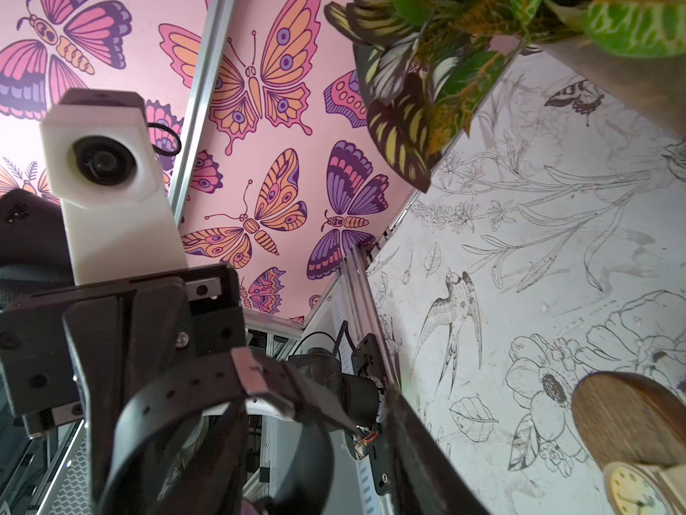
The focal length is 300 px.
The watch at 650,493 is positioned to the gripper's right.
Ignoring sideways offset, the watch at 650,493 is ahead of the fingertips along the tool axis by 1.4 cm.
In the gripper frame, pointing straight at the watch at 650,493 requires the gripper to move down.
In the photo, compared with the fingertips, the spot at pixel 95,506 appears lower.
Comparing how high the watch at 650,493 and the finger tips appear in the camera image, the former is lower.
